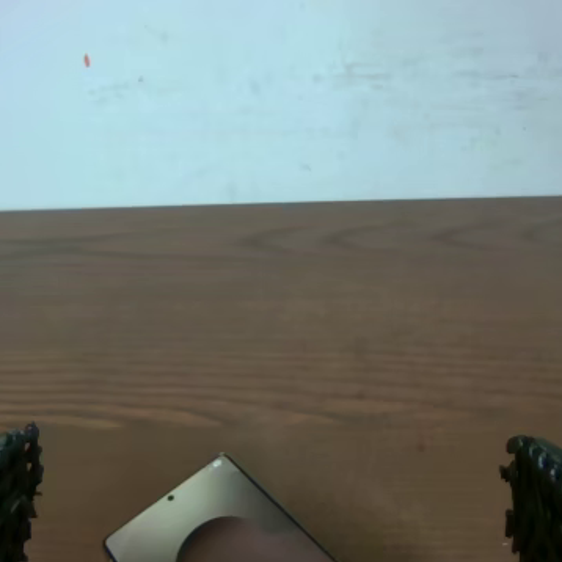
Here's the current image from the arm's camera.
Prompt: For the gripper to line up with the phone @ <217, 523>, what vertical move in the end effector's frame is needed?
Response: 5.7 in down.

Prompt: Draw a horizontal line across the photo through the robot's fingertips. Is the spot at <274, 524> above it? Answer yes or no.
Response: No.

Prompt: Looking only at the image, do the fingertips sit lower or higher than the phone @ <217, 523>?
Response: Higher.

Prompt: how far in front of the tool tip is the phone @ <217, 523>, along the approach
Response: 4.0 in.

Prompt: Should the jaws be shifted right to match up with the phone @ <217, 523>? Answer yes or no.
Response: No.

